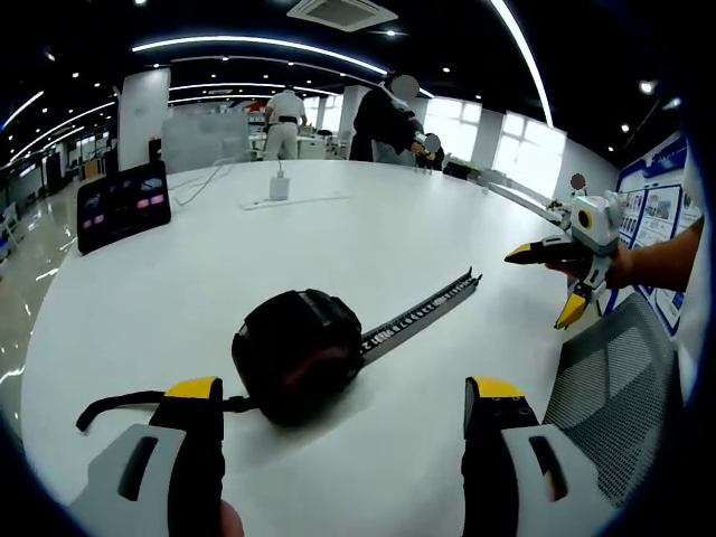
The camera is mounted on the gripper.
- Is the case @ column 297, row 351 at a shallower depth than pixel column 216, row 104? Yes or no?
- Yes.
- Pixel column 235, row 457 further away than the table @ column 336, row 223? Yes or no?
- No.
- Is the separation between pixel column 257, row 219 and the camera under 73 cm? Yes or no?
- Yes.
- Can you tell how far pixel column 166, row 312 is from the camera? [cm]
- 20.4 cm.
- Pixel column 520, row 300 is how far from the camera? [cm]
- 33.1 cm.
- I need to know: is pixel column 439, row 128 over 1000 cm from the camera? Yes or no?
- No.
